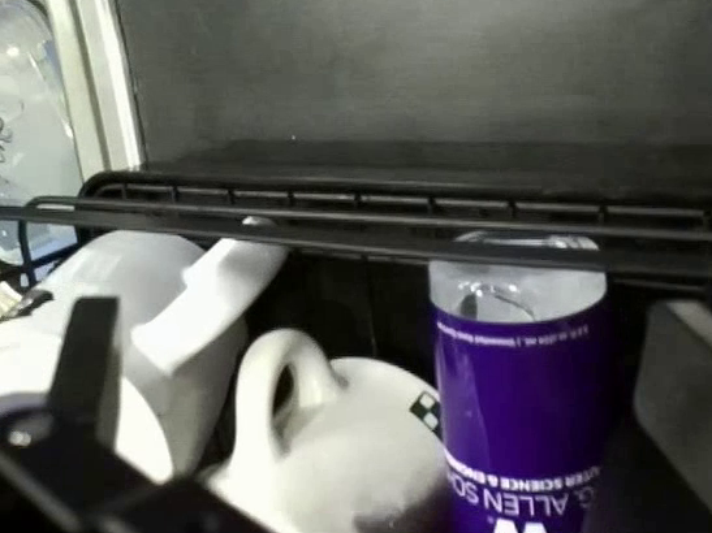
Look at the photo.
(1) distance from camera to the purple can located at (x=522, y=375)? Give it in cm.
Solution: approx. 27.5 cm
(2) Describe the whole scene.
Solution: A black wire rack holds white mugs on the left and in the middle, with a purple and silvery container on the right. Dark gripper parts show at the lower left and right edges. A plain dark surface fills the background, with a clear plastic-looking item at the upper left.
(3) How far off is the spot at pixel (x=86, y=24) from whoever took this picture? Give it in cm.
Solution: approx. 42.4 cm
(4) Estimate the distance from the camera to the spot at pixel (x=353, y=107). Give it in cm.
Solution: approx. 38.5 cm
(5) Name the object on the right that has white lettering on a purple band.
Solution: It looks like an upside-down can or bottle with a purple printed wrap.
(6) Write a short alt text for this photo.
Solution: White mugs and a purple printed container sit in a black wire rack, seen from a gripper's camera.
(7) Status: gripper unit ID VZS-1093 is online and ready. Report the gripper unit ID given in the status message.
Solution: The gripper unit ID is VZS-1093.
